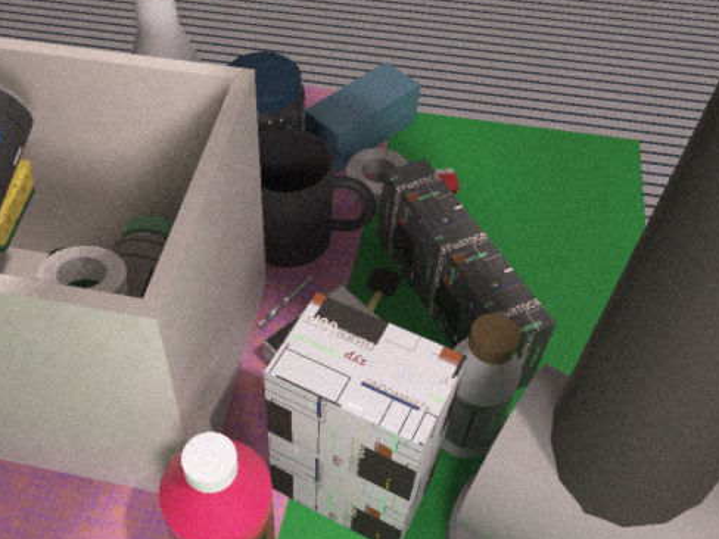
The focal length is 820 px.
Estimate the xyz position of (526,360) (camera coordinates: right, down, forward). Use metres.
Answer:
(0.119, 0.065, 0.607)

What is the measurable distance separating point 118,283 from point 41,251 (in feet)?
0.72

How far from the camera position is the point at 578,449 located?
410 millimetres

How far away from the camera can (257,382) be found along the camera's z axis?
63.2 centimetres

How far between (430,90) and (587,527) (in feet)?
6.27

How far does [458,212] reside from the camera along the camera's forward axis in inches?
25.34

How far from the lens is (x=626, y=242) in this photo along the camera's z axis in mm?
744

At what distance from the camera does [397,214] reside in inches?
26.55

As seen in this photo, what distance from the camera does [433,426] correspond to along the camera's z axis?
1.467 feet

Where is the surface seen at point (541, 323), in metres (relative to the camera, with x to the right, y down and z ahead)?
(0.124, 0.037, 0.582)

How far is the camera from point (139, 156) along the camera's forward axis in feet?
1.92

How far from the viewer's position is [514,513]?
43.7 centimetres

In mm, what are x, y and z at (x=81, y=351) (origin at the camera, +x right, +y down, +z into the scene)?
(-151, 44, 435)

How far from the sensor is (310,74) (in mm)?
2255
